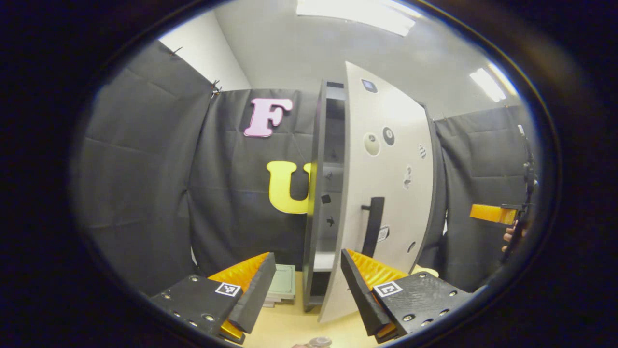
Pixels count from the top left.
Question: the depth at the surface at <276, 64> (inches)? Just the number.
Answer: 68

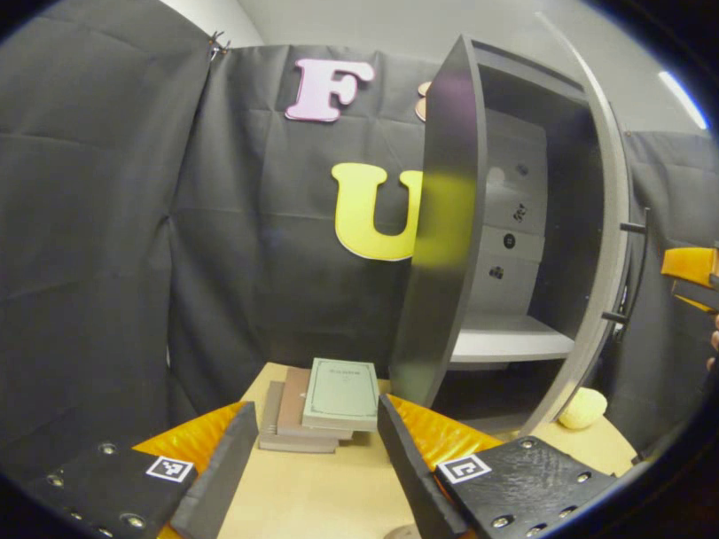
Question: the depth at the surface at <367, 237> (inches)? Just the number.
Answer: 33

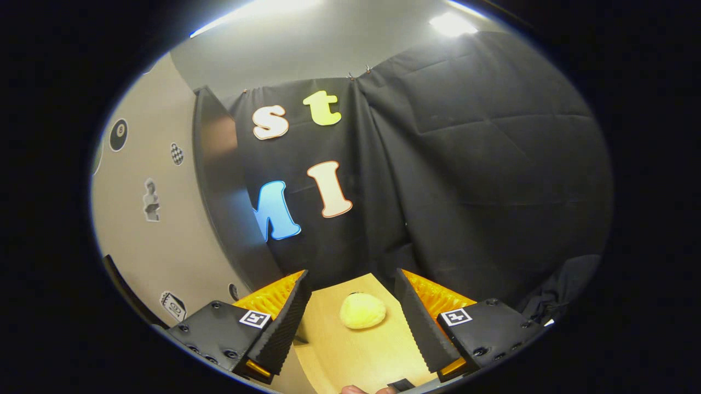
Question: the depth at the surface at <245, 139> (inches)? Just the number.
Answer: 27

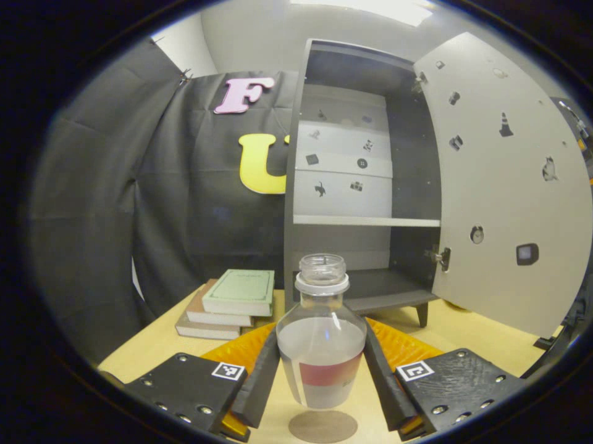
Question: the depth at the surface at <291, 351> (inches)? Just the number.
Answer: 4

